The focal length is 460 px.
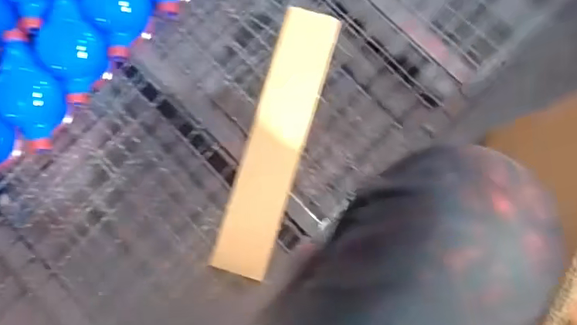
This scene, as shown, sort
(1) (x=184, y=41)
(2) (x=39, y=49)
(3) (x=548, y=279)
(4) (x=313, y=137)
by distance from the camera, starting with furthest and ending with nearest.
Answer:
(4) (x=313, y=137), (1) (x=184, y=41), (2) (x=39, y=49), (3) (x=548, y=279)

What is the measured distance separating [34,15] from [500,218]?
1.983 feet

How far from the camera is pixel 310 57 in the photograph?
63.7 cm

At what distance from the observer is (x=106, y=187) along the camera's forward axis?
62.8 cm

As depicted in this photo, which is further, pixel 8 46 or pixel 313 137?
pixel 313 137

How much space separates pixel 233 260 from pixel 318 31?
33.0 cm

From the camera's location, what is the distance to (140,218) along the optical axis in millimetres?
625

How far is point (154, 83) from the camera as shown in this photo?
2.123ft

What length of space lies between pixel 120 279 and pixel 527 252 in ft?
1.682

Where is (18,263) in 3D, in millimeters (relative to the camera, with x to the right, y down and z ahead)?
(-367, 137, 599)

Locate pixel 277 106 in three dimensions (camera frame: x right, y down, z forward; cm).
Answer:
(-1.5, -7.6, 62.6)

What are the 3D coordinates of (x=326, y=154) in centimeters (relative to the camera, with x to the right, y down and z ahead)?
(5.8, -1.3, 72.7)

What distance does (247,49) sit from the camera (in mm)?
664

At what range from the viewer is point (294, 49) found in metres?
0.637

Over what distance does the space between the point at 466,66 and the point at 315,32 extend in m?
0.209

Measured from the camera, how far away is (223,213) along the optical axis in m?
0.615

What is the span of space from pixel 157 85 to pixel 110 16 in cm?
10.7

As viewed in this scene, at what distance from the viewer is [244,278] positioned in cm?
59.7

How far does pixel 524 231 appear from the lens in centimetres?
25.9

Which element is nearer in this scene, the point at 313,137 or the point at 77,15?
the point at 77,15

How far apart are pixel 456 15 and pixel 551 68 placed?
20.7cm

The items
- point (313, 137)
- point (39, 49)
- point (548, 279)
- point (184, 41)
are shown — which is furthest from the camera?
point (313, 137)
